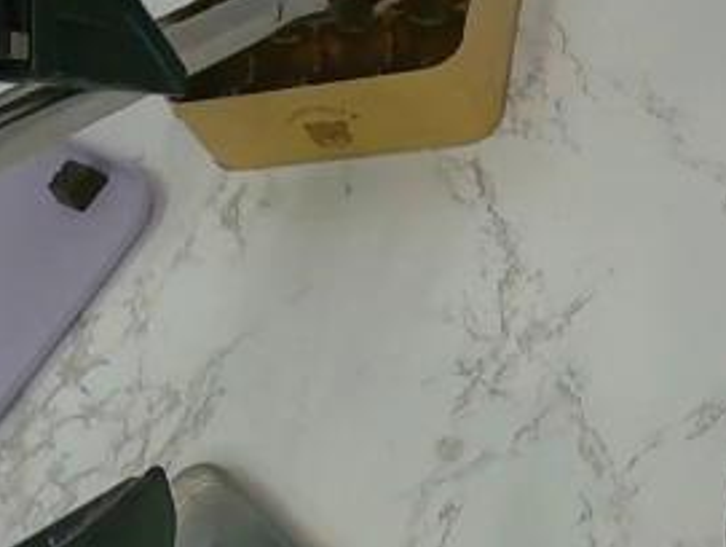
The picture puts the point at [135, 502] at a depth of 13.5 cm.
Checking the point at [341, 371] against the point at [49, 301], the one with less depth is the point at [341, 371].
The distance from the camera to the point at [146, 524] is 13.7 cm.
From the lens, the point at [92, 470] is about 55.1 cm away.
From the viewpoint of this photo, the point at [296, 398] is 52.1 cm away.
